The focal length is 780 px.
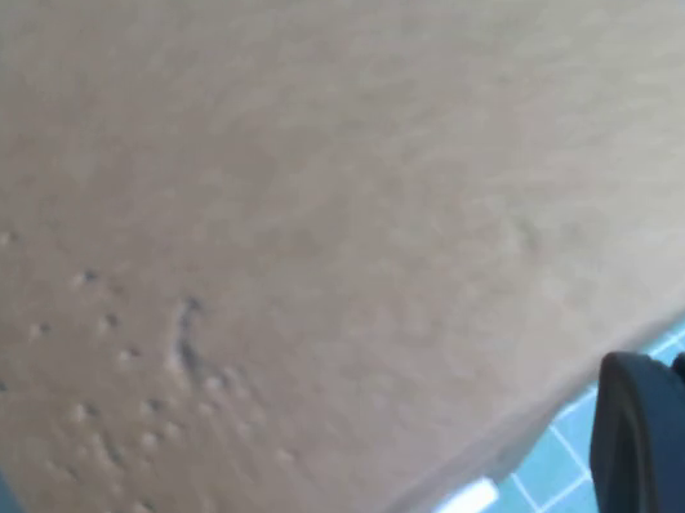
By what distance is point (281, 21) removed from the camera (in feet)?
0.68

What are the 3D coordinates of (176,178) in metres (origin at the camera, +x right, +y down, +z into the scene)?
(-0.037, -0.017, 0.175)

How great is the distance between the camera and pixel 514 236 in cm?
19.5

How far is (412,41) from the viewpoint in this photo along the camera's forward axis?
218 millimetres

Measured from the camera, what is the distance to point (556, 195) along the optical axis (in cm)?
20.5

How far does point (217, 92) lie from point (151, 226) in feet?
0.14

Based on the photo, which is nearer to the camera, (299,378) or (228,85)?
(299,378)

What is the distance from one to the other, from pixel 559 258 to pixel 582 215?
0.02 metres

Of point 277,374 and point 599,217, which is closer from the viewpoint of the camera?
point 277,374

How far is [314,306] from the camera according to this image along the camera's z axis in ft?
0.56

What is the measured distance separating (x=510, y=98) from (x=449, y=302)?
0.07 metres

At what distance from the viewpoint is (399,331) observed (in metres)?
0.17

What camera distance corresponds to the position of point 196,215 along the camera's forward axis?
0.17 metres

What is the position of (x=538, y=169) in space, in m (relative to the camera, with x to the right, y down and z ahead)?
(0.052, -0.023, 0.208)

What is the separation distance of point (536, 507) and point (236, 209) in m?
0.37

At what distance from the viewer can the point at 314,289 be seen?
0.17 m

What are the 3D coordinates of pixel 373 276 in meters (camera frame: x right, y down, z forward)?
(0.007, 0.005, 0.178)

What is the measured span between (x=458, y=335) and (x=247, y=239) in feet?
0.17

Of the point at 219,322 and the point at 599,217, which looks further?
the point at 599,217

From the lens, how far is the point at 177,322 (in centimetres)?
15.9

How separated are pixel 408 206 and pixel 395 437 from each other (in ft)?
0.19
